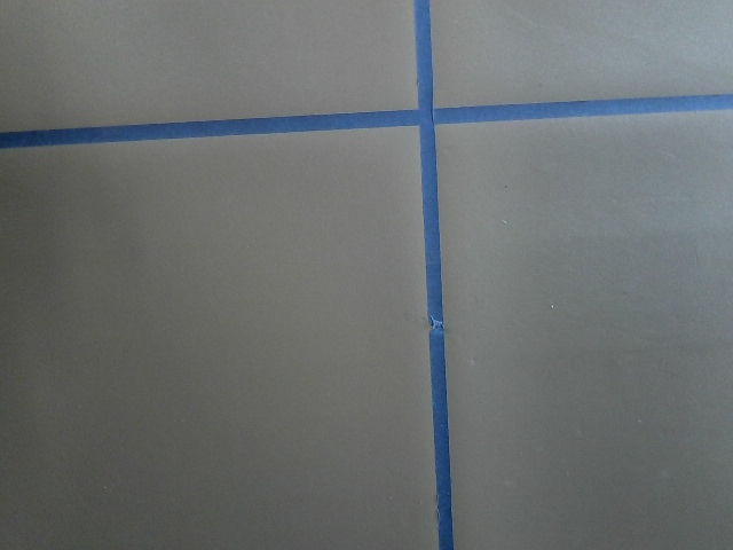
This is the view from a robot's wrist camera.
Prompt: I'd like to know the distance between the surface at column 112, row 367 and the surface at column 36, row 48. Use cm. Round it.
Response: 21 centimeters

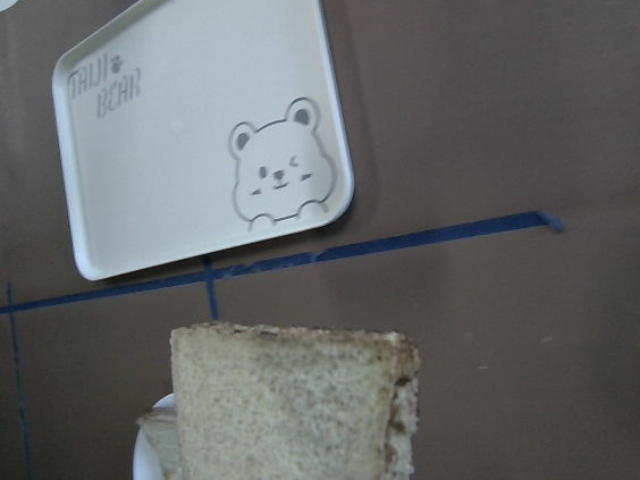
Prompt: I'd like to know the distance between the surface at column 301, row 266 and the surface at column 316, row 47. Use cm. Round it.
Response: 18 centimeters

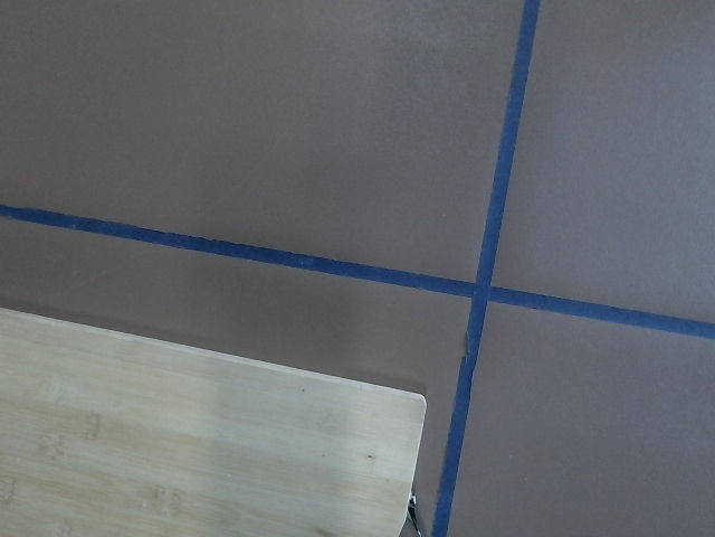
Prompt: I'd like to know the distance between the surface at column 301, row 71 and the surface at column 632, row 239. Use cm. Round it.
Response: 25 centimeters

